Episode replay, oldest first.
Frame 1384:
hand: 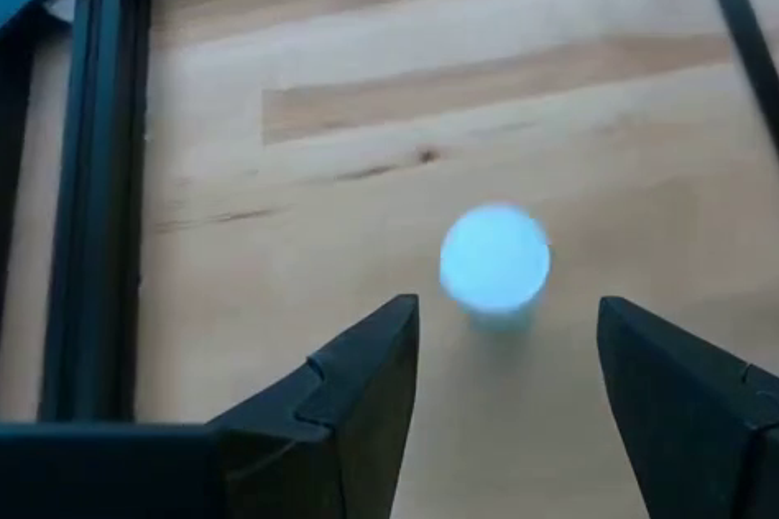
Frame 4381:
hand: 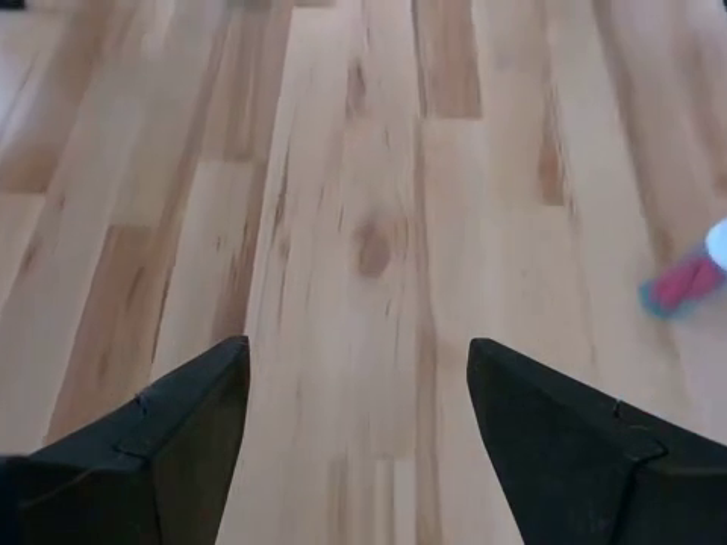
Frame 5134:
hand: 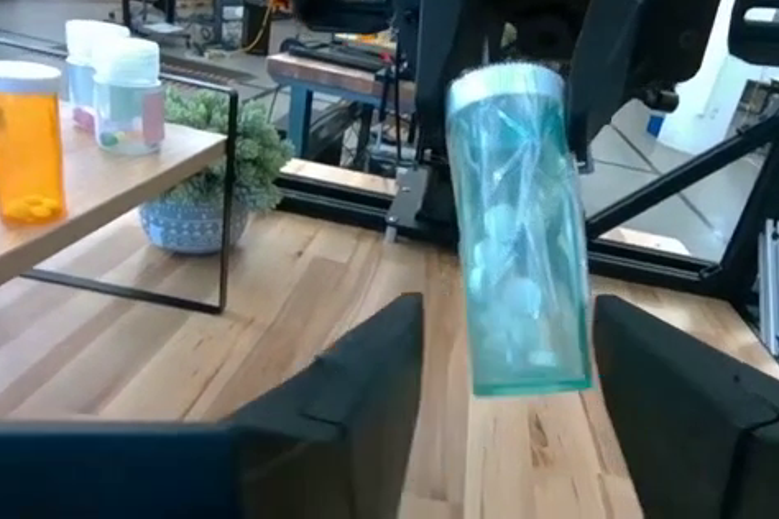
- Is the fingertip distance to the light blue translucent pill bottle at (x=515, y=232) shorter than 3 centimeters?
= Yes
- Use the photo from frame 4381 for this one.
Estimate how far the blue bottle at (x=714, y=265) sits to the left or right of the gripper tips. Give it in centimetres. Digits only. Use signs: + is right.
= 15.7
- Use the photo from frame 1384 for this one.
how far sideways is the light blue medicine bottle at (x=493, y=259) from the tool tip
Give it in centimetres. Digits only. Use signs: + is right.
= -0.4
